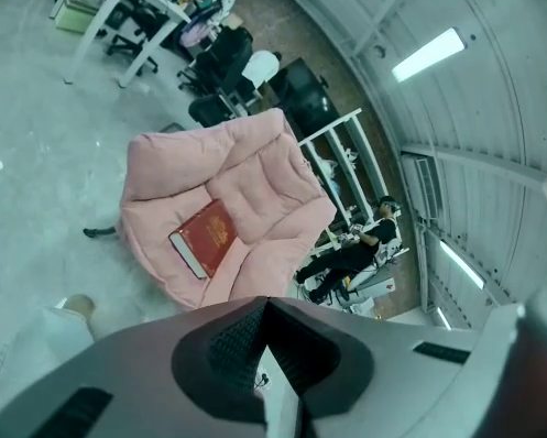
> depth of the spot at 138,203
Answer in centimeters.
About 34.9 cm
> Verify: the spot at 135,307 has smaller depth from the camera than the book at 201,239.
No
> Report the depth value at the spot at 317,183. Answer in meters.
About 0.839 m
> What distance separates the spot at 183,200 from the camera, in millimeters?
About 504 mm
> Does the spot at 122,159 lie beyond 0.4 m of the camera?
Yes
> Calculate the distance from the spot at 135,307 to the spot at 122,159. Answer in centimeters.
About 85.4 cm
